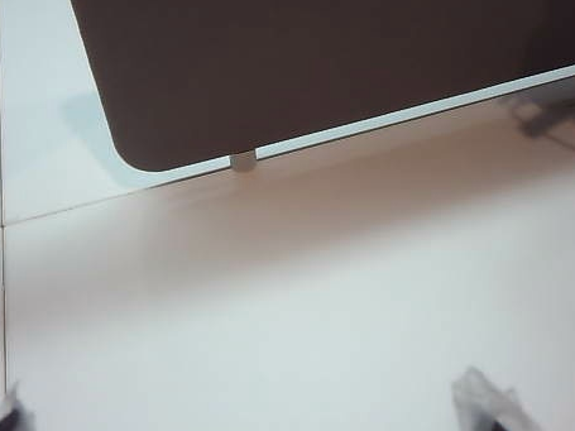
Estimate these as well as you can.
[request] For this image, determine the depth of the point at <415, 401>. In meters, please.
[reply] around 0.338 m
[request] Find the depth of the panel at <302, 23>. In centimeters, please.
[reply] around 42.6 cm
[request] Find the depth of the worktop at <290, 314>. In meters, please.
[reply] around 0.391 m
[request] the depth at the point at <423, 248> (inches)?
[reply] around 16.9 in
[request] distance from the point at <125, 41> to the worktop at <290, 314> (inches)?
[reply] around 8.5 in
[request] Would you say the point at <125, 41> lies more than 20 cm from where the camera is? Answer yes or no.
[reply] yes
